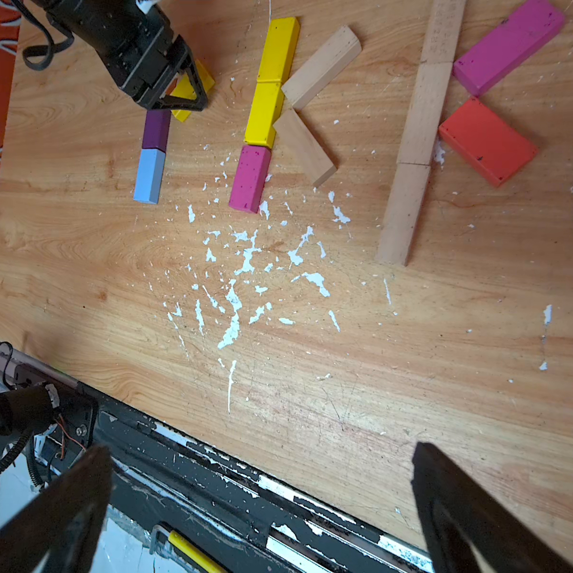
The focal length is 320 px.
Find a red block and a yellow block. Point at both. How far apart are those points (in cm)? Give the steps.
Red block: pixel (493, 148), depth ≈ 23.2 cm
Yellow block: pixel (268, 94), depth ≈ 32.5 cm
Difference across the image ≈ 18.4 cm
Depth difference = 32.5 - 23.2 = 9.3 cm
Distance = √(difference across the image² + depth difference²) = √(18.4² + 9.3²) = 20.6 cm
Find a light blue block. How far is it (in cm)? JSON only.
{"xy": [150, 174], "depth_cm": 39.7}
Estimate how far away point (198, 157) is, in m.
0.38
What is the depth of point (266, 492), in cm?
31.2
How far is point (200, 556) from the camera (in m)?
0.34
